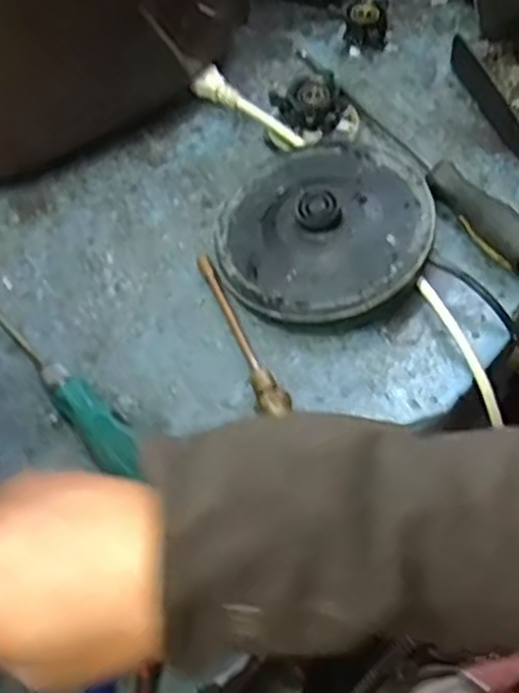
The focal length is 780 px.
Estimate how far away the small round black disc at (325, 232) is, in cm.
52.5
